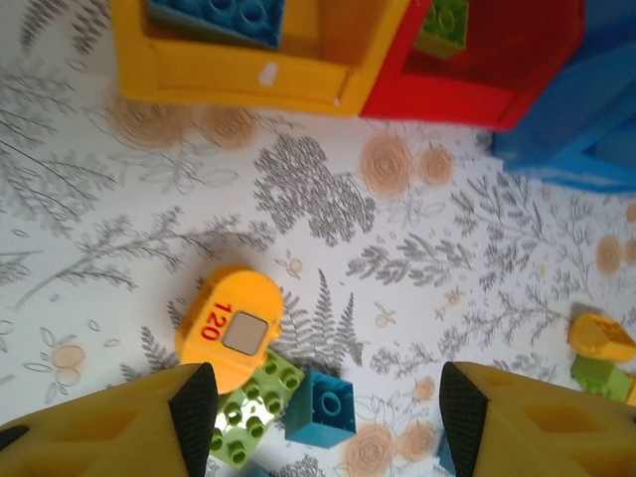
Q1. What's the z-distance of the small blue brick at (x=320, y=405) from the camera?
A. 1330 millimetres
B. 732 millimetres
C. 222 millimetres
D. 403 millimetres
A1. C. 222 millimetres

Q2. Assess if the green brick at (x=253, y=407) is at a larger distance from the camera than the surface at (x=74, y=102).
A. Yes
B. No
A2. A. Yes

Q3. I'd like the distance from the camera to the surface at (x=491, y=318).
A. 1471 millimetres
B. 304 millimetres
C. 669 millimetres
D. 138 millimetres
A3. B. 304 millimetres

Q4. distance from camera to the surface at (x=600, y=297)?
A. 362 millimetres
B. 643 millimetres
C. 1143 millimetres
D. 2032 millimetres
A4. A. 362 millimetres

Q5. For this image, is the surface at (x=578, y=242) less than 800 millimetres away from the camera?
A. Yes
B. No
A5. A. Yes

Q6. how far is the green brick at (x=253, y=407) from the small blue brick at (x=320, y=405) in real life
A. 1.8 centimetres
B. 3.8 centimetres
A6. B. 3.8 centimetres

